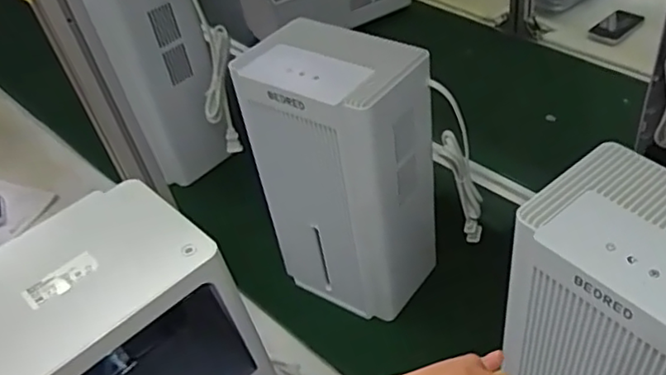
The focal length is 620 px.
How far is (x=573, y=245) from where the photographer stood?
447 mm

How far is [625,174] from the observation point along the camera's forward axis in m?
0.489

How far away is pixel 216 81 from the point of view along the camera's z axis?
1025 mm

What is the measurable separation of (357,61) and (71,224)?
1.100 ft

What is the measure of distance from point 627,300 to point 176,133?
851mm

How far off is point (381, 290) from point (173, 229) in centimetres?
44.1

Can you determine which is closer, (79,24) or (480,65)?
(79,24)

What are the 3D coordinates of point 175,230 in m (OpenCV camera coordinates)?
(-0.122, 0.034, 0.505)

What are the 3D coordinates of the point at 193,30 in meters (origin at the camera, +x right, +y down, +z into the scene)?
(-0.212, -0.242, 1.018)

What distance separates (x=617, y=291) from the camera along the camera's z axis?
1.361 feet

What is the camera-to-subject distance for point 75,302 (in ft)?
1.566

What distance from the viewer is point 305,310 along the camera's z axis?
3.697ft

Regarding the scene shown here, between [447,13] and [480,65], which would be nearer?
[480,65]

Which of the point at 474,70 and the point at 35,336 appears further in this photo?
the point at 474,70

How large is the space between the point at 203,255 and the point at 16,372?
0.142 metres

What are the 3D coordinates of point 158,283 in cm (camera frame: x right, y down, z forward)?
(-12.7, 7.2, 47.2)

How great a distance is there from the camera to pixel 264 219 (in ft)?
3.697

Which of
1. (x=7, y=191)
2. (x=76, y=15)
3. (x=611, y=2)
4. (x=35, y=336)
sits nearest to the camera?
(x=35, y=336)

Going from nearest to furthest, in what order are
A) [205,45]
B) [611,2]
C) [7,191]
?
[205,45] < [7,191] < [611,2]

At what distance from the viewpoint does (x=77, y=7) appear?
0.727 metres

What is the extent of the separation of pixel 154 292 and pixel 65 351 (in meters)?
0.068

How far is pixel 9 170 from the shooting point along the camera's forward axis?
4.167 ft

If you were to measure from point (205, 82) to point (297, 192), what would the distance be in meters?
0.368
